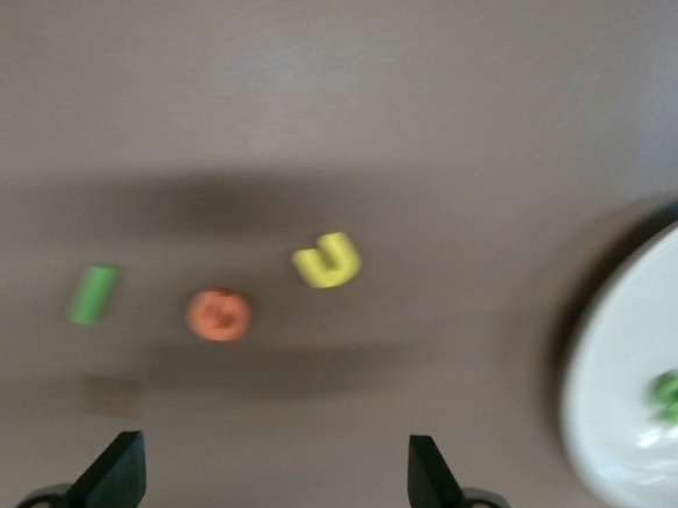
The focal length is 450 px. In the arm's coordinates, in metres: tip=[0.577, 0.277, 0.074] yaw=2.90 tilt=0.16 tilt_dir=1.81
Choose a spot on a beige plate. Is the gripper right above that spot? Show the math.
Beige plate: at (632, 384)
Where the gripper would land: (276, 354)
Offset right in the picture ≈ 0.204 m
Offset up in the picture ≈ -0.027 m
Picture right, in the arm's axes = (cos(yaw), sin(yaw)) = (cos(2.90), sin(2.90)) = (-0.971, 0.239)
Picture up, in the arm's axes = (-sin(yaw), cos(yaw)) = (-0.239, -0.971)
Move = offset right * picture right + offset up * picture up = 0.204 * (-0.971, 0.239) + (-0.027) * (-0.239, -0.971) = (-0.192, 0.075) m
New position = tip + move = (0.577, 0.277) + (-0.192, 0.075) = (0.385, 0.352) m
Distance to move = sqrt((-0.192)^2 + 0.075^2) = 0.206 m
Lined up (within 0.02 m)? 0.206 >= 0.02, so no
